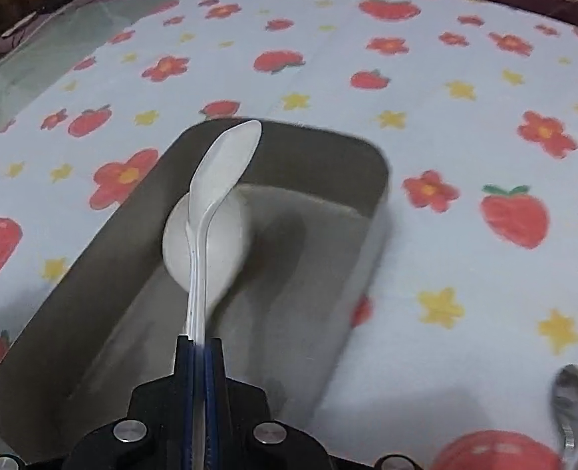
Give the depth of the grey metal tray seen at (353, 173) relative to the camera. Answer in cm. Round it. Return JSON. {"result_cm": 22}
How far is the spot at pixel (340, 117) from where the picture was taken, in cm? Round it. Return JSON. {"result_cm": 31}
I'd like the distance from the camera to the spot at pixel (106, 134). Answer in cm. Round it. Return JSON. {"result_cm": 35}
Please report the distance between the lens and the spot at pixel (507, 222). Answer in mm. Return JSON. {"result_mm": 233}
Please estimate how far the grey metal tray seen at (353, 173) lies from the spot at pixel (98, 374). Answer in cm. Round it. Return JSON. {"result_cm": 18}
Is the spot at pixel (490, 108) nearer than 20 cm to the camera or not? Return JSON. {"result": false}
